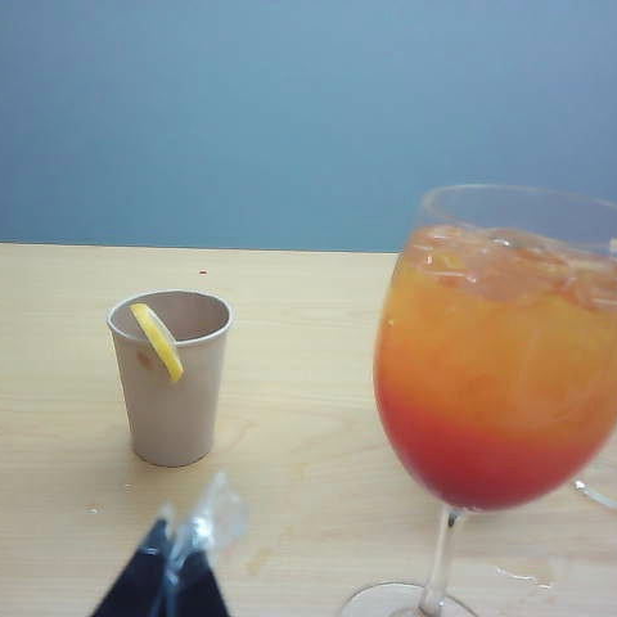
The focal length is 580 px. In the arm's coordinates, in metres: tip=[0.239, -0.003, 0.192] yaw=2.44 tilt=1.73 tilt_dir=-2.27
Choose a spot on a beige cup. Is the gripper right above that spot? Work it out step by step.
Beige cup: pixel (171, 417)
Going straight down, the gripper lands: below the image
Gap right in the image ≈ -0.027 m
Gap up in the image ≈ 0.224 m
Image right, in the arm's axes = (cos(yaw), sin(yaw)) = (cos(2.44), sin(2.44)) = (-0.764, 0.645)
Image up, in the arm's axes = (-sin(yaw), cos(yaw)) = (-0.645, -0.764)
Move = gap right × image right + gap up × image up = -0.027 × (-0.764, 0.645) + 0.224 × (-0.645, -0.764) = (-0.124, -0.189) m
Target = tip + move = (0.239, -0.003) + (-0.124, -0.189) = (0.115, -0.192) m
Length of the move = √((-0.124)² + (-0.189)²) = 0.226 m
Lined up (within 0.02 m)? 0.226 ≥ 0.02, so no
